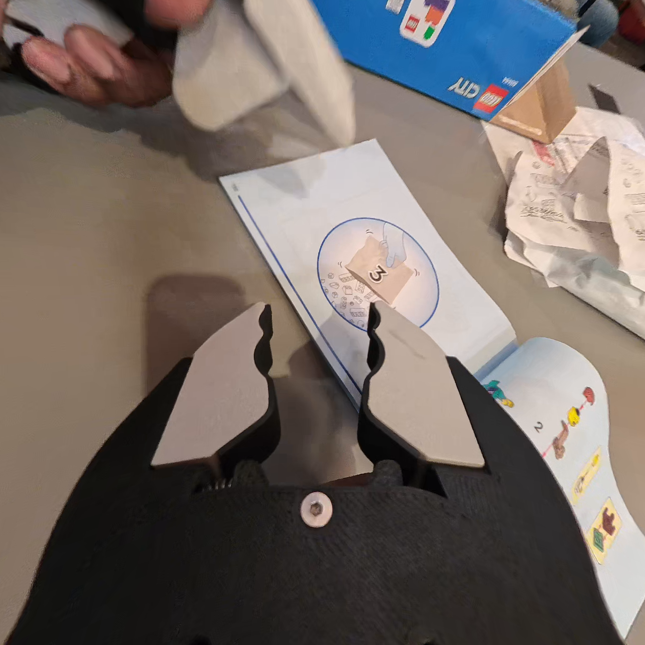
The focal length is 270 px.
Operator: Is the spot at [363, 191] at less than 20 in from the camera?
Robot: Yes
Operator: Report the depth value at the spot at [584, 180]. No need to be exact.
Robot: 9 in
Operator: If I'm looking through this camera, how far away is the spot at [310, 359]? No need to be exact.
Robot: 6 in
Operator: What's the camera's distance to the spot at [566, 98]? No need to be exact.
Robot: 11 in
Operator: Estimate depth: the spot at [189, 97]. No need to be exact.
Robot: 4 in
